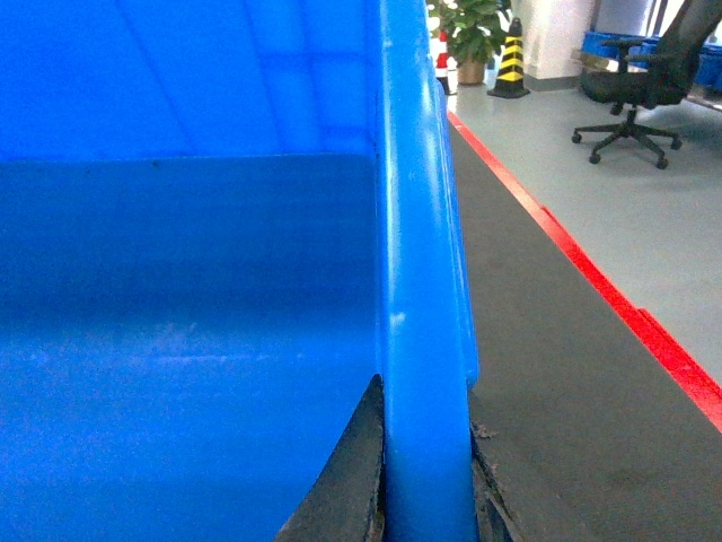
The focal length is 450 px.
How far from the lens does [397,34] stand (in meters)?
0.139

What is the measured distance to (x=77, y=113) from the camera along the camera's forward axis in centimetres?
29.4

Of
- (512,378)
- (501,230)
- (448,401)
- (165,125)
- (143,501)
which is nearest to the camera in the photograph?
(448,401)

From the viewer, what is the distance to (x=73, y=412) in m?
0.248

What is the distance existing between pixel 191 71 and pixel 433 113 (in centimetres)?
19.6

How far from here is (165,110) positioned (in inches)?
11.28

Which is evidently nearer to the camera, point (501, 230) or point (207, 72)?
point (207, 72)

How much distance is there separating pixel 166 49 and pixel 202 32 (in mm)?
27

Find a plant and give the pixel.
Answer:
(469, 28)

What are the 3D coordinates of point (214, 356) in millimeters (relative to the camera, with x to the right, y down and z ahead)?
(-88, 44, 260)

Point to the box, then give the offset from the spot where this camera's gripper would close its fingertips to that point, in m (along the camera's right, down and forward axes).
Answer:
(169, 339), offset (-0.127, 0.012, 0.167)

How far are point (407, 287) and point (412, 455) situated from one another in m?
0.033

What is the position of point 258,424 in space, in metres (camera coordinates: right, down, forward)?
(-0.057, 0.075, 0.235)

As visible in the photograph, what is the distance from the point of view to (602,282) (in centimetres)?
57.2

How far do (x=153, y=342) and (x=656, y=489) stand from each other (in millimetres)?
383

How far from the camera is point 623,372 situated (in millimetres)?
451

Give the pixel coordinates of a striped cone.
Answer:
(510, 55)

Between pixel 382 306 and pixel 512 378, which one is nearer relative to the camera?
pixel 382 306

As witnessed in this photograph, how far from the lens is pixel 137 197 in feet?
1.017

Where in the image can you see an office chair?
[639,78]

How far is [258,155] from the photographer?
316mm
